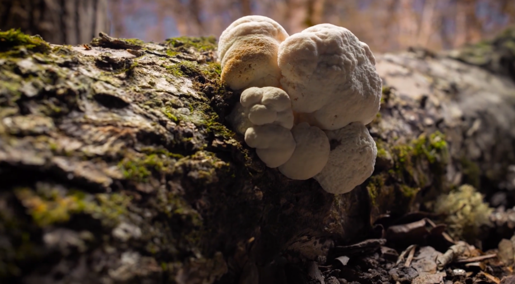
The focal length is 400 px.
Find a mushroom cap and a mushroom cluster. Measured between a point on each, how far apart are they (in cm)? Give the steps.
Mushroom cap: pixel (330, 76), depth ≈ 17.8 cm
Mushroom cluster: pixel (304, 99), depth ≈ 18.0 cm
Difference in the image plane ≈ 1.5 cm
Depth difference = 18.0 - 17.8 = 0.2 cm
Distance = √(difference in the image plane² + depth difference²) = √(1.5² + 0.2²) = 1.5 cm
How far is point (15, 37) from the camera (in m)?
0.161
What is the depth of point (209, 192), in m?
0.162
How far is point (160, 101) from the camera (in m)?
0.175
